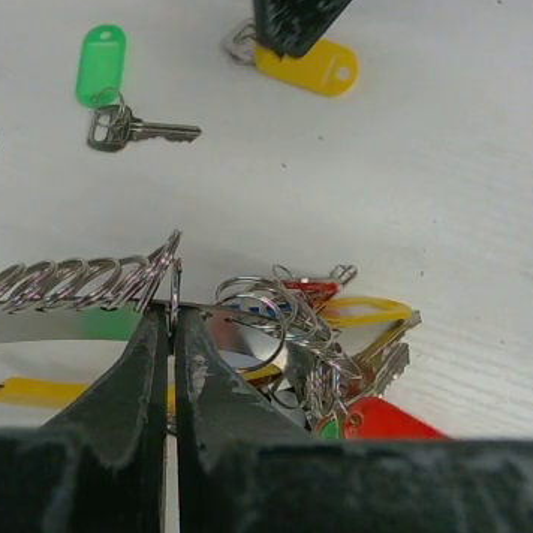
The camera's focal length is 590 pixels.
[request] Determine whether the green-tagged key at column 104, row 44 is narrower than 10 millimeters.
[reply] nope
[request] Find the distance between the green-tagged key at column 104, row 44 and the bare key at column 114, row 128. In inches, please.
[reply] I get 2 inches.
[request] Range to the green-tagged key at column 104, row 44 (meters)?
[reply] About 0.29 meters from the camera.
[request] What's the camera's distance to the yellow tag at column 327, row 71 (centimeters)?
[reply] I'd estimate 26 centimeters.
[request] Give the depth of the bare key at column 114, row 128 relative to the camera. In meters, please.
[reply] That's 0.27 meters.
